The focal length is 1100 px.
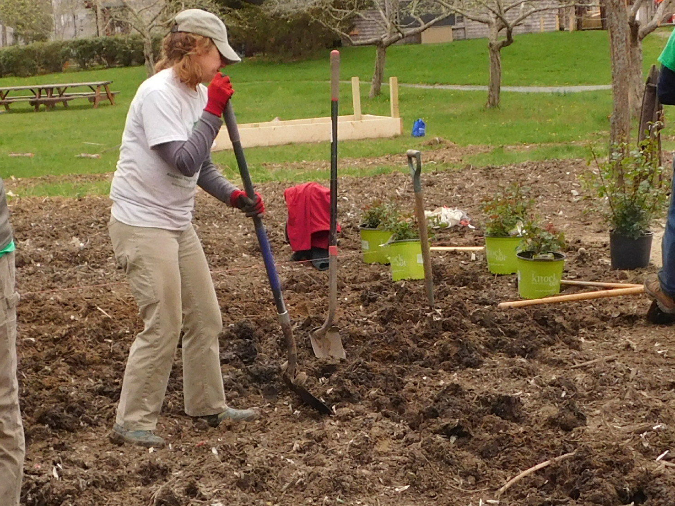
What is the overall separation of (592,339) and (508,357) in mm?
645

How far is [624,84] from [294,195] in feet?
10.2

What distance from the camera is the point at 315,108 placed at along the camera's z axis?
27.6 meters

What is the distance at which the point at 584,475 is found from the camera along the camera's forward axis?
14.2 ft

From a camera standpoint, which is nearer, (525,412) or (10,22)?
(525,412)

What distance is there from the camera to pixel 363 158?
52.9 ft

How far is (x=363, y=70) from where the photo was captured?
38300 millimetres

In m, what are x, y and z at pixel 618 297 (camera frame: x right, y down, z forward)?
(1.81, 0.29, 7.21)

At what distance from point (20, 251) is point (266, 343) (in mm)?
3584

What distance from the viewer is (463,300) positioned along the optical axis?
7.01 metres

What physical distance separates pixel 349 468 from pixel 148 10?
4159cm

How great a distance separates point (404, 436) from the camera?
4.94 meters

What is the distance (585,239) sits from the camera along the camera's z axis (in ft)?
30.4

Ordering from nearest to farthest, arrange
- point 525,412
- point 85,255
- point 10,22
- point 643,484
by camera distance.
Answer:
point 643,484 → point 525,412 → point 85,255 → point 10,22

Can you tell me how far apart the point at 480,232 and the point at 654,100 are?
1.98 metres

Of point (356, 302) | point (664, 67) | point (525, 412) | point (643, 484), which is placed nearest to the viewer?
point (643, 484)

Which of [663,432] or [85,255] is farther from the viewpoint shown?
[85,255]

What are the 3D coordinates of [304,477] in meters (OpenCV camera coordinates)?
(-0.14, 0.91, 4.44)

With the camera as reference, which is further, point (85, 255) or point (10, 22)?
point (10, 22)

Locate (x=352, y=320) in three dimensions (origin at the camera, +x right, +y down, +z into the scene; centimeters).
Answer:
(9, 42, 678)

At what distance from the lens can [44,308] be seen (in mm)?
7124

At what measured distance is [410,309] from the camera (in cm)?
689

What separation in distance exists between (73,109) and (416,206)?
82.2 feet
